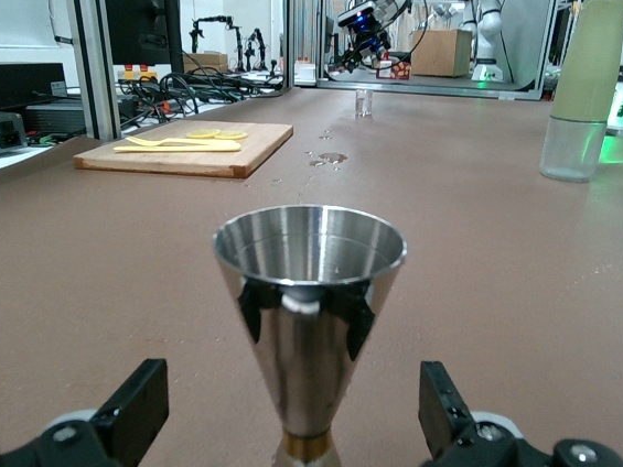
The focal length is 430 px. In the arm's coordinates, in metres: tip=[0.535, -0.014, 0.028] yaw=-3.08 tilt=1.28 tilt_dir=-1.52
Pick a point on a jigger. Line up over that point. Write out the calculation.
Jigger: pixel (309, 302)
Going straight down, the gripper lands at: (297, 451)
Offset right in the image ≈ 0.007 m
Offset up in the image ≈ -0.054 m (as if seen from straight overhead; perspective puts the point's pixel above the landing spot)
Image right, in the arm's axes = (cos(yaw), sin(yaw)) = (cos(-3.08), sin(-3.08)) = (-0.998, -0.062)
Image up, in the arm's axes = (-sin(yaw), cos(yaw)) = (0.062, -0.998)
Move = offset right · image right + offset up · image up = 0.007 · (-0.998, -0.062) + (-0.054) · (0.062, -0.998) = (-0.010, 0.053) m
New position = tip + move = (0.535, -0.014) + (-0.010, 0.053) = (0.525, 0.039) m
Length of the move = √((-0.010)² + 0.053²) = 0.054 m
Lined up before the move (within 0.02 m)? 0.054 ≥ 0.02, so no
